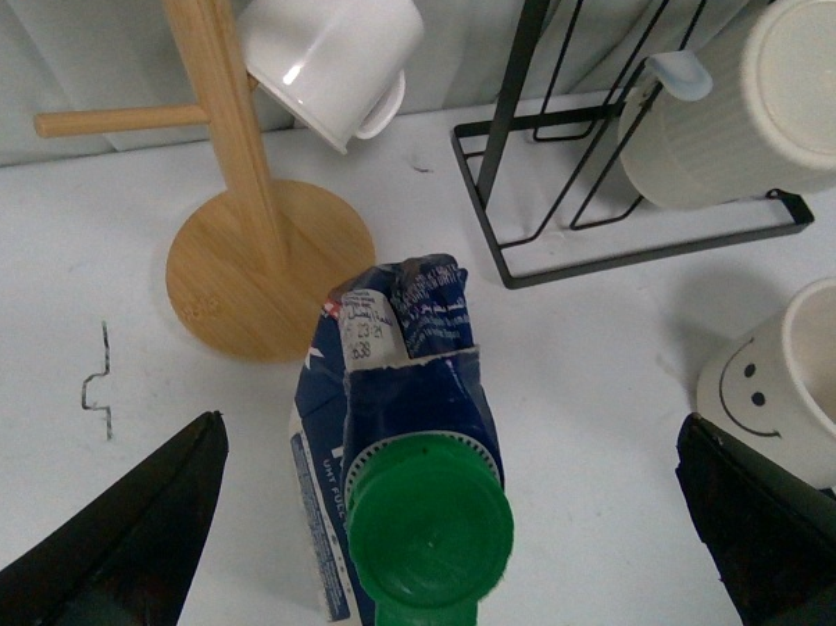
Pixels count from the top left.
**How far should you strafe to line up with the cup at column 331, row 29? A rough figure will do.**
0.03 metres left

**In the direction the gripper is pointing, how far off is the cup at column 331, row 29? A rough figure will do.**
roughly 0.17 metres

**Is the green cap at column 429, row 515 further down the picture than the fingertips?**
yes

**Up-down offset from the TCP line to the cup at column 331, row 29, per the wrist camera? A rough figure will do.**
0.05 metres up

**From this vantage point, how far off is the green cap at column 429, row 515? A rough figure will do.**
roughly 0.10 metres

